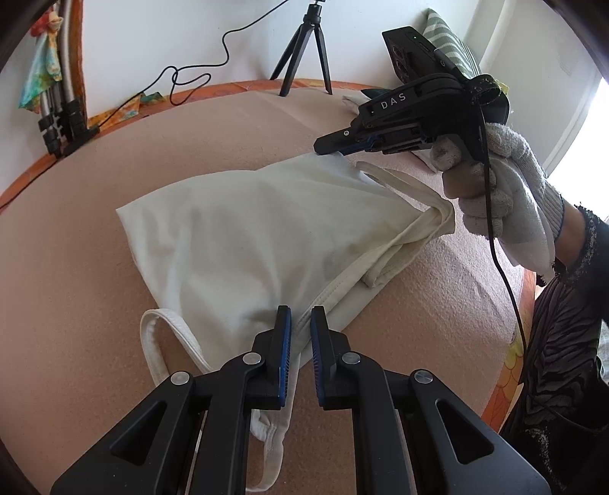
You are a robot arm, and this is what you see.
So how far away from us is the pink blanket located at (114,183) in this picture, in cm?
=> 17.2 cm
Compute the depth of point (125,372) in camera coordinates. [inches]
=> 3.8 in
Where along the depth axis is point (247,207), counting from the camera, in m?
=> 0.168 m
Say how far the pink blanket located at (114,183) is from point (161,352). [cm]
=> 17.7 cm
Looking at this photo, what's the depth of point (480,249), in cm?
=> 22.1 cm
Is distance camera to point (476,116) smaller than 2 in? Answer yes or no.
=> No
